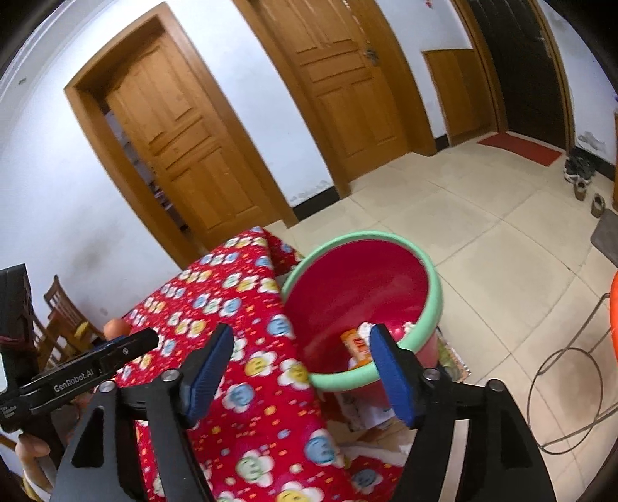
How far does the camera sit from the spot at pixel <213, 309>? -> 36.8 centimeters
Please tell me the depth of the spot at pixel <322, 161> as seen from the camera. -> 152.6 centimeters
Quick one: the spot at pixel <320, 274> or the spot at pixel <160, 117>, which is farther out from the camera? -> the spot at pixel <160, 117>
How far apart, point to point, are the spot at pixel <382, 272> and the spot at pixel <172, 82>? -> 187.5 centimeters
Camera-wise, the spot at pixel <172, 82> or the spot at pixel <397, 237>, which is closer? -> the spot at pixel <397, 237>
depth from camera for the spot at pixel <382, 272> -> 39.1 centimeters
